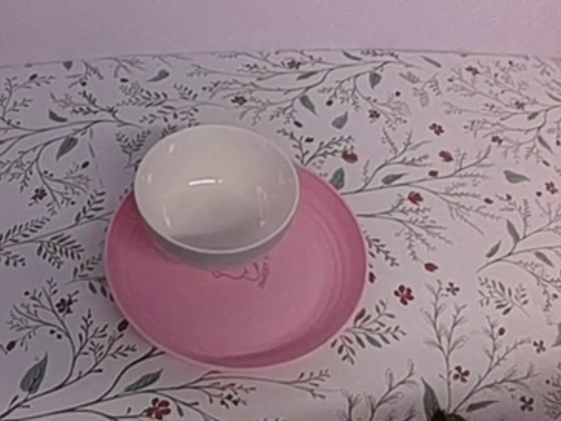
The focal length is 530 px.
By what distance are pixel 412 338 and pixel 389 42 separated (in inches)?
14.86

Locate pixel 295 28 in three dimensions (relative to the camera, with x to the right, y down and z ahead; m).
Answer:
(0.020, -0.205, 0.572)

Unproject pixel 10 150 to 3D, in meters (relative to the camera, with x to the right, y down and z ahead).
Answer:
(-0.253, -0.056, 0.446)

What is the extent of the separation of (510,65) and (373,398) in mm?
506

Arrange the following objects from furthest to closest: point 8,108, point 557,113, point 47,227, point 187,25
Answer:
1. point 557,113
2. point 187,25
3. point 8,108
4. point 47,227

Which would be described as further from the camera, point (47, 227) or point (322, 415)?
point (47, 227)

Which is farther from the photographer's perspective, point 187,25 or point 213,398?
point 187,25

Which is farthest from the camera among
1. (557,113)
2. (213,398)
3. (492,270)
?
(557,113)

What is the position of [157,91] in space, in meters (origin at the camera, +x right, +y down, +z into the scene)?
(-0.125, -0.122, 0.520)

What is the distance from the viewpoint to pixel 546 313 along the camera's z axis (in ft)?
1.381

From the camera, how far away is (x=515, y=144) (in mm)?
552

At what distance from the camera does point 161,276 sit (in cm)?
38.1

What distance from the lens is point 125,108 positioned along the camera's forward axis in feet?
1.639

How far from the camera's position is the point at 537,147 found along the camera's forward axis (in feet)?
1.823

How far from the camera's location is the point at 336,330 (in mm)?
357

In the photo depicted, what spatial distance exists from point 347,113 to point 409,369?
273mm

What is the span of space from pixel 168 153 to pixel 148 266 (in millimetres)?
86

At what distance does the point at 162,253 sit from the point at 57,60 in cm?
29.2

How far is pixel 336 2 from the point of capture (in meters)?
0.555

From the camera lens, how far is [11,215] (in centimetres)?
40.3

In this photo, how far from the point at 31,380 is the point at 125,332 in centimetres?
7.7

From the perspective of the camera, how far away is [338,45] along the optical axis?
0.605 metres
